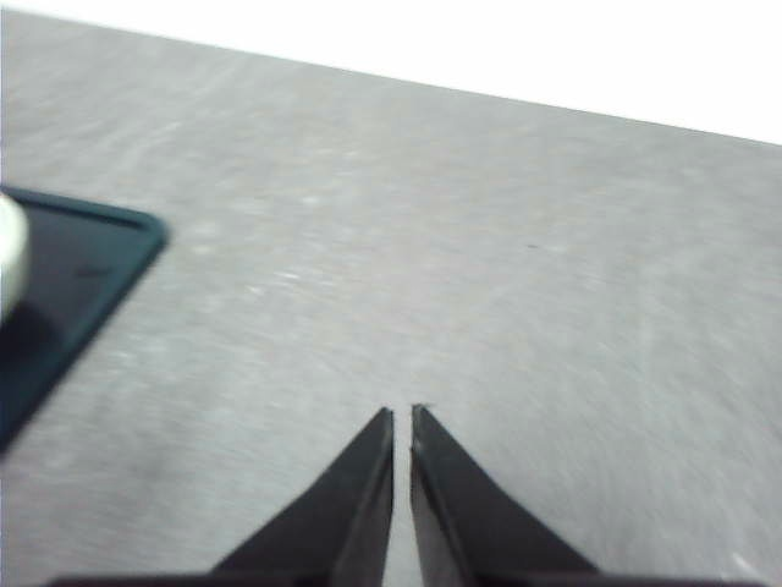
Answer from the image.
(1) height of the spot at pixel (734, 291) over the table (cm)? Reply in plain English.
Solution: Its height is 0.0 cm.
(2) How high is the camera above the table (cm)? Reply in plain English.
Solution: The camera is at 26.5 cm.
